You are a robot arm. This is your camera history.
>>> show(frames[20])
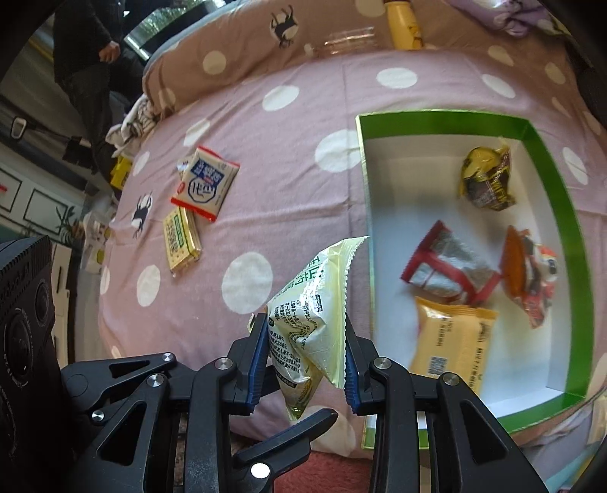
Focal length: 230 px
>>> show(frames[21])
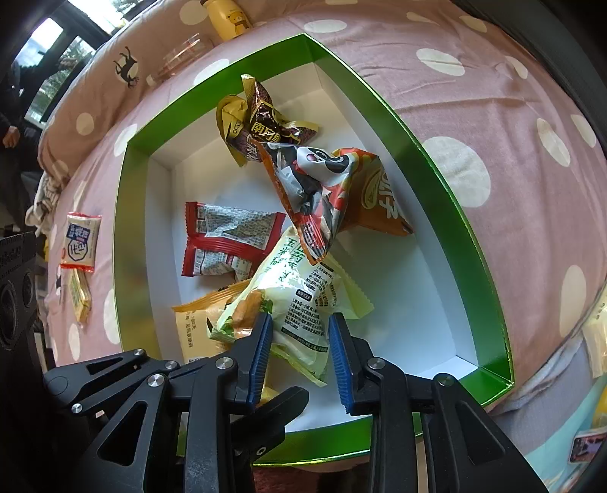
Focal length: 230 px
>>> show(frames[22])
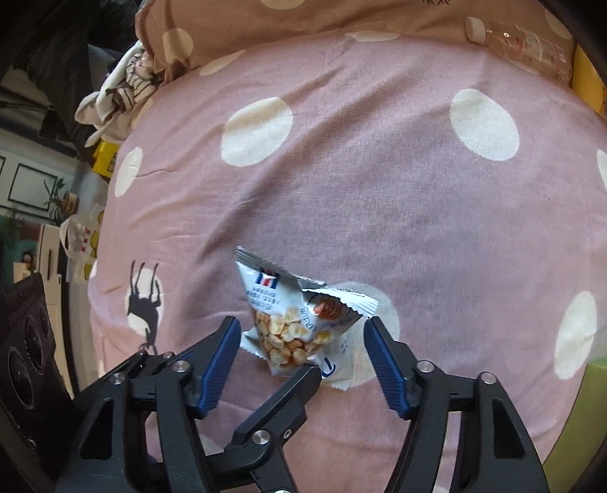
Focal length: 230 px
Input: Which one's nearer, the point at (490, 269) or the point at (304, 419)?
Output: the point at (304, 419)
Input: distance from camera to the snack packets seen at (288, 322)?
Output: 10.4 cm
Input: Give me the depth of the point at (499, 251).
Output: 10.8 cm
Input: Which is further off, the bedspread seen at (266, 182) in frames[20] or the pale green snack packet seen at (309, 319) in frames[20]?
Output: the bedspread
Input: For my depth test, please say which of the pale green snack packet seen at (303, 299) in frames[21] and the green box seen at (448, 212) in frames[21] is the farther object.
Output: the pale green snack packet
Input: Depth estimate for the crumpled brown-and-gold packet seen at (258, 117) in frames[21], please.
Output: 14.3 cm
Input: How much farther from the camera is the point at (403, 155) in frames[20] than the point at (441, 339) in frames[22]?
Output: 10.5 cm
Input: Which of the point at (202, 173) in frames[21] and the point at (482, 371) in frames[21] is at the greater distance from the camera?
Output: the point at (202, 173) in frames[21]
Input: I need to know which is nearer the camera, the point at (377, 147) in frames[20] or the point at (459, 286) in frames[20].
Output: the point at (459, 286) in frames[20]
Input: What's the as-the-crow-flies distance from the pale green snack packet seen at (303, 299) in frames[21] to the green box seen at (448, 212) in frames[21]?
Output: 8.0 cm
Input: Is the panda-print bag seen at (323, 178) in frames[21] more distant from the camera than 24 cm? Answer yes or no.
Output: no
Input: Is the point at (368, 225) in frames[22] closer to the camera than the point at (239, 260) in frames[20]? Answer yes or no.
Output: yes
